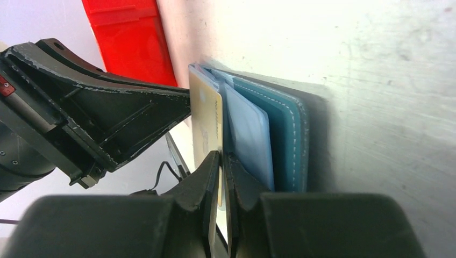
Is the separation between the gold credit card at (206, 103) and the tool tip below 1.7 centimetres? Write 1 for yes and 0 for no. 0
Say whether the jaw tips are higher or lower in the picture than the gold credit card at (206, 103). lower
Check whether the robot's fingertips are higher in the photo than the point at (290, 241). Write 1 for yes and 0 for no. 1
